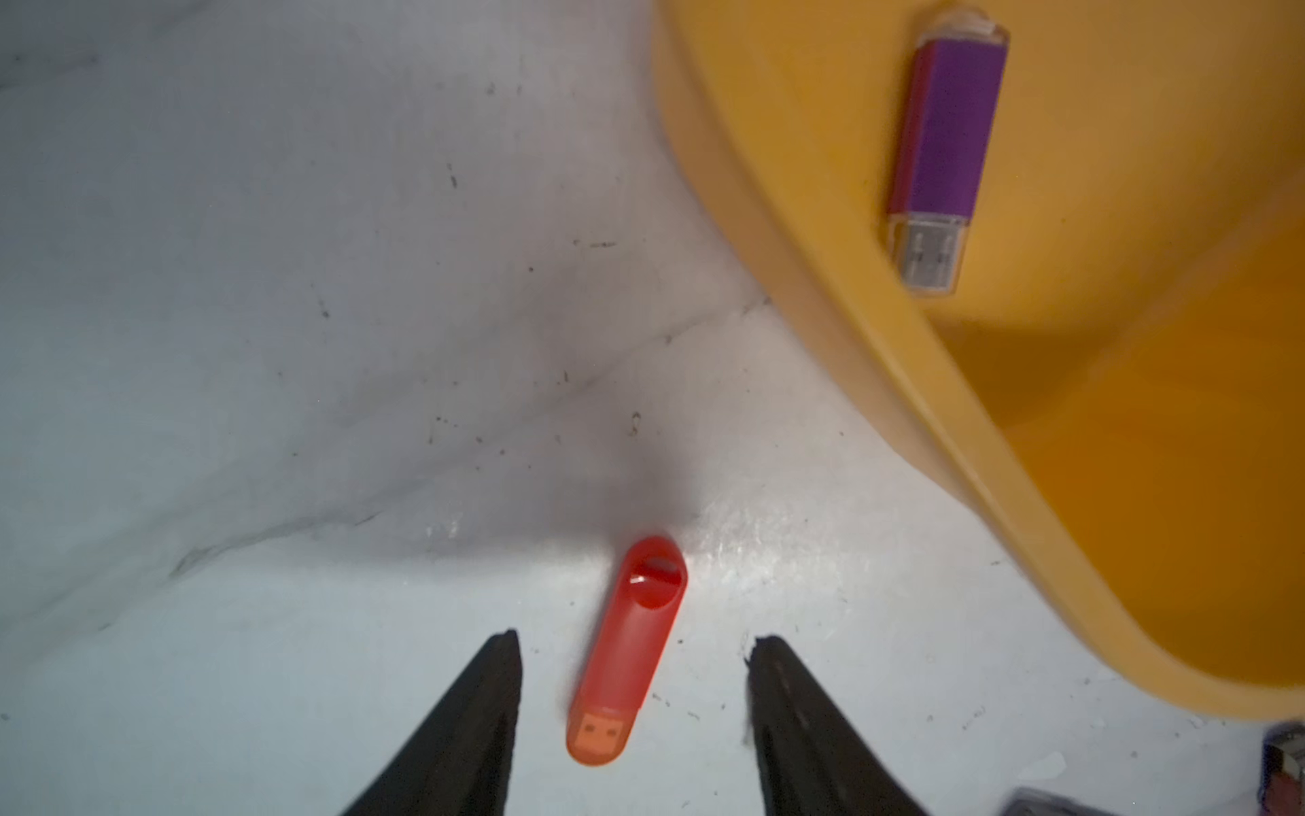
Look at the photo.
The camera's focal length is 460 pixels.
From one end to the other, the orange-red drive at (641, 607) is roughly 6.5 cm.
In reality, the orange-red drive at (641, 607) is 1.7 cm wide.
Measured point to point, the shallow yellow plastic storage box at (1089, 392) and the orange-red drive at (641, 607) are 12.4 cm apart.
